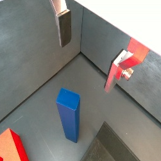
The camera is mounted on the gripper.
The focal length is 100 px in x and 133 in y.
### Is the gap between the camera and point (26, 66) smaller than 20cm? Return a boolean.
False

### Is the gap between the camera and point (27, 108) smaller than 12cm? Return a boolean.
False

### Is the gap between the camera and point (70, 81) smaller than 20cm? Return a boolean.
False

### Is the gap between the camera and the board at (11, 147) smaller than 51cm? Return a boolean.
True

